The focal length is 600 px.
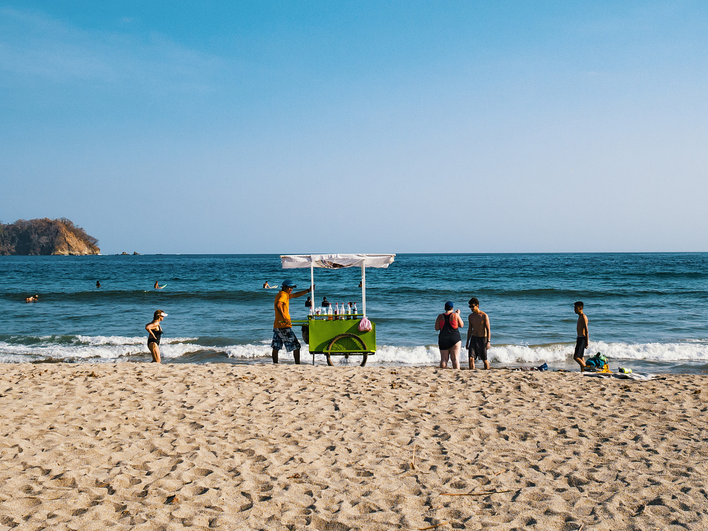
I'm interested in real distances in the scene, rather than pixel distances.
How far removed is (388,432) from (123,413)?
11.8 ft

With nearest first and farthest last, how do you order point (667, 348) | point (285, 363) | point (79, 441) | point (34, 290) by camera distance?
1. point (79, 441)
2. point (285, 363)
3. point (667, 348)
4. point (34, 290)

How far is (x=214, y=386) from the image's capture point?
1048cm

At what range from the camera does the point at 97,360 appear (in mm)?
16624

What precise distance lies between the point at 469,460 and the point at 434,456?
39 cm

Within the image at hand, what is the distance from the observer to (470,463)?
6.62 metres

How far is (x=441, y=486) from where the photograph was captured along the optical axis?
596 cm

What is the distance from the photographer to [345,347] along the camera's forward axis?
45.8 ft

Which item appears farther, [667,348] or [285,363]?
[667,348]

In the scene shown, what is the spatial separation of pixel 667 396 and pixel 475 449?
4774 mm

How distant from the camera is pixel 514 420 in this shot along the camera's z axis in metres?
8.37

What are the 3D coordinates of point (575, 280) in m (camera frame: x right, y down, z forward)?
(16.05, 1.02, 44.03)

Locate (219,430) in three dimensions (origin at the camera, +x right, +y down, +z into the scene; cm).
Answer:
(-168, 203, 776)

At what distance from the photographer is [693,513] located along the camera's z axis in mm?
5341

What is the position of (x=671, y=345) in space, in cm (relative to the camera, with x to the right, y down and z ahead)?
(900, 223, 1743)

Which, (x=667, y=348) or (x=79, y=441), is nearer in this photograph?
(x=79, y=441)

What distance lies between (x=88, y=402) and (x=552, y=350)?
1247 cm

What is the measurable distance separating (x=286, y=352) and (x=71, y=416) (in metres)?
9.60

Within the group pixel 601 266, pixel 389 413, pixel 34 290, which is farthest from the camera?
pixel 601 266

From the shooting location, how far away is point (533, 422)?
327 inches

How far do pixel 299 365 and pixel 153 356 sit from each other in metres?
3.75

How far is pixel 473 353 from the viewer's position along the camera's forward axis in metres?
13.4

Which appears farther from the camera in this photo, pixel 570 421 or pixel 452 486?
pixel 570 421
